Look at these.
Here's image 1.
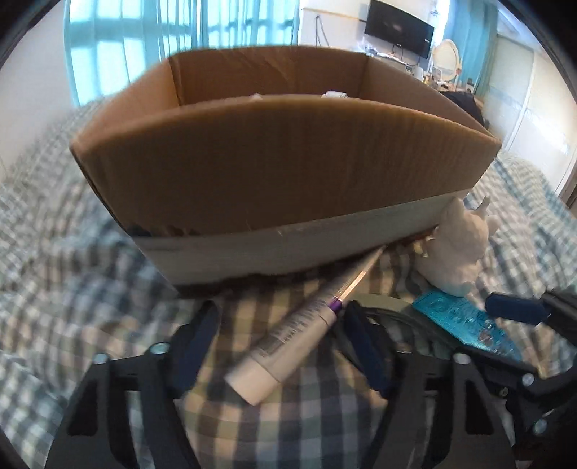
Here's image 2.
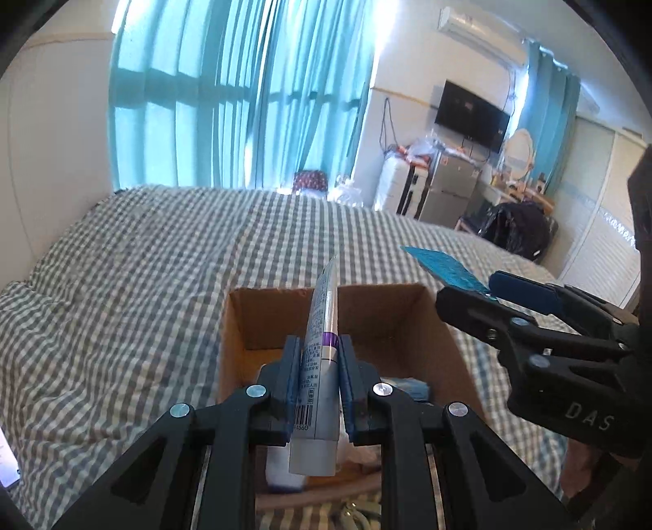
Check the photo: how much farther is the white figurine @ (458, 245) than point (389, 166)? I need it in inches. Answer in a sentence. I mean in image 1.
It's 1.8 inches farther away.

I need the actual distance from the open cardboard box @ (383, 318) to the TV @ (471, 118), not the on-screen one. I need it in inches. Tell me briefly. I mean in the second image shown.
Straight line: 87.1 inches.

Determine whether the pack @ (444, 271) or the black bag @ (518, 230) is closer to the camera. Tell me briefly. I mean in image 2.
The pack, by the look of it.

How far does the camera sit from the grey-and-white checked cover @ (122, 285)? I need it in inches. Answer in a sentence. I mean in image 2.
The camera is 12.3 inches from the grey-and-white checked cover @ (122, 285).

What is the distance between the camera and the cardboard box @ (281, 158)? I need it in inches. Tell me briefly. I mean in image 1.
Looks like 2.3 inches.

